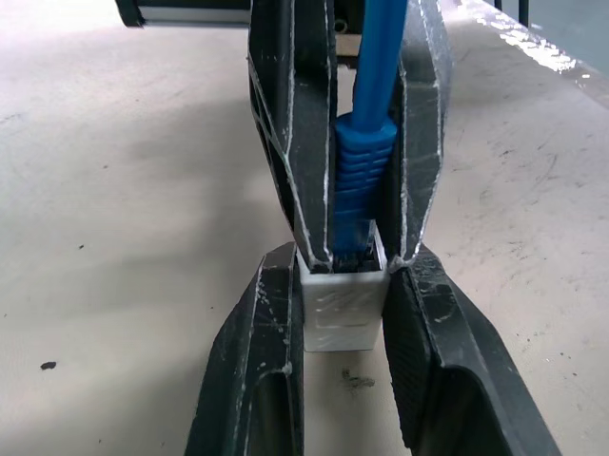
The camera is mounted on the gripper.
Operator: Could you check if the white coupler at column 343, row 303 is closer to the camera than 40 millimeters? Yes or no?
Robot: no
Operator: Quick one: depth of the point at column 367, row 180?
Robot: 70 millimeters
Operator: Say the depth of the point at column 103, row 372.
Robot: 94 millimeters
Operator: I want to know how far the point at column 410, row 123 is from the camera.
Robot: 66 millimeters
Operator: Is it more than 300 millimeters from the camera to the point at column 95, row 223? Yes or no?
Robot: no
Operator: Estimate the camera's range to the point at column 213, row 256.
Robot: 117 millimeters
